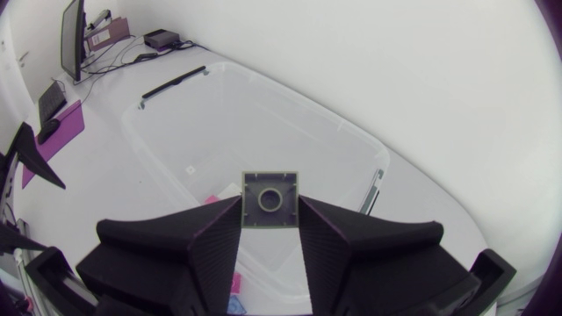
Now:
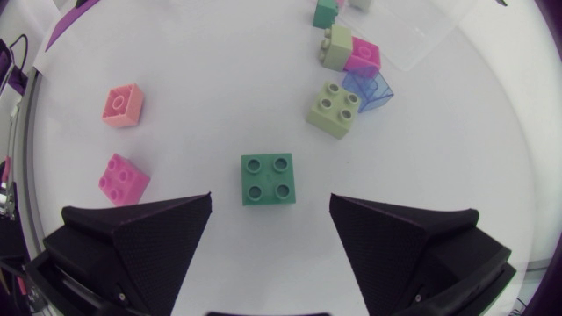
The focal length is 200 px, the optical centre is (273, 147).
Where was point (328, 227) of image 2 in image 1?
out of view
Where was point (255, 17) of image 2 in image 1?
hidden
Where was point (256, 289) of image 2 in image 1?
out of view
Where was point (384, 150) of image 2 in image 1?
out of view
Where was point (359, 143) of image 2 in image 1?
out of view
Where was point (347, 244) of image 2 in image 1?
on the gripper
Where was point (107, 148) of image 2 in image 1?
out of view
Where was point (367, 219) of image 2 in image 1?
on the gripper
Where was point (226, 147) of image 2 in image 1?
out of view
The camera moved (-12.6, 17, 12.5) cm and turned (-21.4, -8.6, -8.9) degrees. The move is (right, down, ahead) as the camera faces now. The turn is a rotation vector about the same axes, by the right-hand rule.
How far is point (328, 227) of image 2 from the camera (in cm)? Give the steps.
Same point in image 1: out of view, so can't triangulate
Estimated depth ≈ 12.8 cm
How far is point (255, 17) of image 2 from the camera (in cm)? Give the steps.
Same point in image 1: hidden, so can't triangulate
Estimated depth ≈ 19.2 cm
